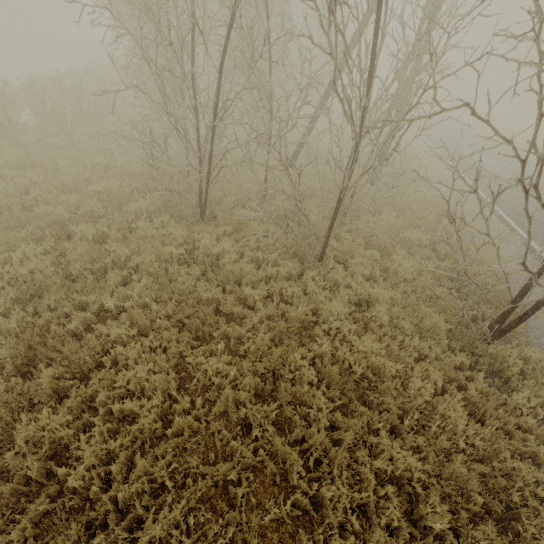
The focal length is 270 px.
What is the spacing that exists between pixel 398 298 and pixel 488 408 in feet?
8.04

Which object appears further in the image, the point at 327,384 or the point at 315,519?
the point at 327,384

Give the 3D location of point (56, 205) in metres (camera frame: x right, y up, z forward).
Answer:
(-5.79, 1.79, 7.31)

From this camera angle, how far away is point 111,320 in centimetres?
525

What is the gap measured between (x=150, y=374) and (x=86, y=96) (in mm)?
14987

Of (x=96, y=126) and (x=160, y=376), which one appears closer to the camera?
(x=160, y=376)

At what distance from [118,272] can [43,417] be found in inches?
117

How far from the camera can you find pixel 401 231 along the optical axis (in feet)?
27.5

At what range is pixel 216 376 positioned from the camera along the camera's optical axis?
4496 mm

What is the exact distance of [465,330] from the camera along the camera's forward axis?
17.2 ft

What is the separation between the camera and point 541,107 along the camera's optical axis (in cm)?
235

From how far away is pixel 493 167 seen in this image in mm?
15359

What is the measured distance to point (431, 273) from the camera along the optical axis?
7.03 m

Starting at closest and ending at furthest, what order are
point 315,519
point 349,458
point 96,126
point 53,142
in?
point 315,519, point 349,458, point 53,142, point 96,126

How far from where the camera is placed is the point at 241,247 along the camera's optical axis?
6.89 meters

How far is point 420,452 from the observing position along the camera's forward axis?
4.10m

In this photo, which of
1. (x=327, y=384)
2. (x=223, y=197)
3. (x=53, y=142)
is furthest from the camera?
(x=53, y=142)

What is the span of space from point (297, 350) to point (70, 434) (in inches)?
136

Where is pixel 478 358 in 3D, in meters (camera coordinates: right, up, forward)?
(3.94, -1.64, 5.17)

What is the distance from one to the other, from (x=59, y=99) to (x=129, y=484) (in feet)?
54.7

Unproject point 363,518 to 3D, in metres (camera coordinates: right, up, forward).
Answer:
(1.17, -3.15, 3.48)

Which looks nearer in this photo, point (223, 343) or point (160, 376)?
point (160, 376)
